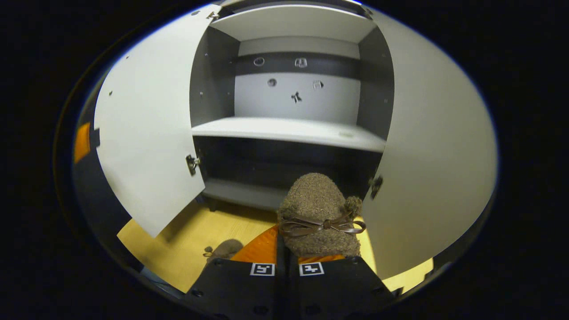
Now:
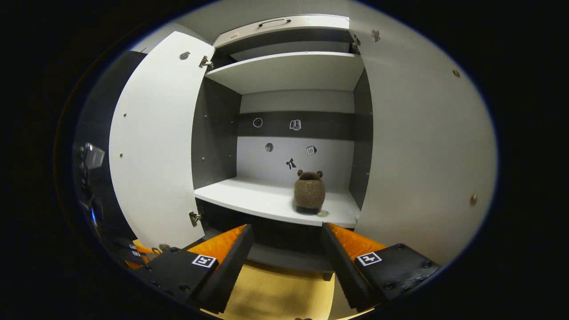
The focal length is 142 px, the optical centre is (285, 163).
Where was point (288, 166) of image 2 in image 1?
[293, 100]
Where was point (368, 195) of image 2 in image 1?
[394, 114]
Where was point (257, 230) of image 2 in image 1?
[263, 172]
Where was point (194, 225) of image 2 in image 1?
[193, 173]
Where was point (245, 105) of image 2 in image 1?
[244, 49]
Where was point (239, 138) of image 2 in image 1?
[237, 78]
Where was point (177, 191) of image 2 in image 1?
[172, 132]
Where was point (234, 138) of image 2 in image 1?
[232, 77]
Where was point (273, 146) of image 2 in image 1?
[276, 81]
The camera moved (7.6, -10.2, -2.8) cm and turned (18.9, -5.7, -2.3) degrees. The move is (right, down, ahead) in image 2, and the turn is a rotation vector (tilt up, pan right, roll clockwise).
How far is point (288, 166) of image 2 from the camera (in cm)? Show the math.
Same point in image 1: (293, 100)
Lens distortion: too large to triangulate
Depth by eye ≈ 56.1 cm
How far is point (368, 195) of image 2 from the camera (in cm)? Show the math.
Same point in image 1: (394, 114)
Lens distortion: too large to triangulate
Depth by eye ≈ 22.5 cm
